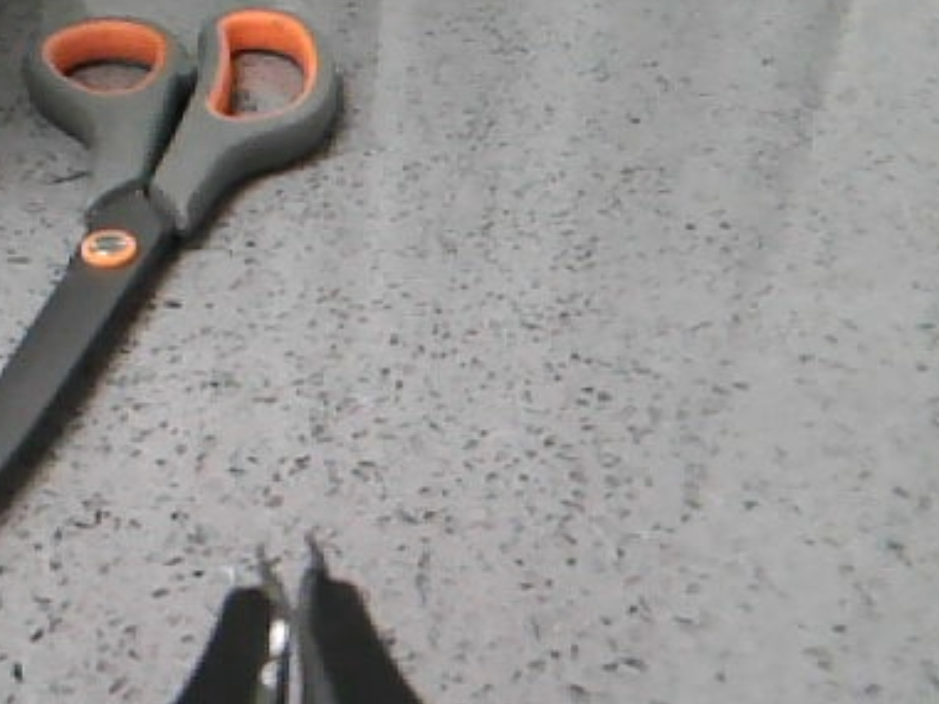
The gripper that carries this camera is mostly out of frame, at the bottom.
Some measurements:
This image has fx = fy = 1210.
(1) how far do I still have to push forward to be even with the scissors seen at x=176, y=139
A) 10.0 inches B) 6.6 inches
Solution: B) 6.6 inches
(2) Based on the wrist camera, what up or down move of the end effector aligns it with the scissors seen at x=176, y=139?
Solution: 0.8 inches up.
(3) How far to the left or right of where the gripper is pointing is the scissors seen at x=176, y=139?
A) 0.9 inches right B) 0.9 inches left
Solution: B) 0.9 inches left
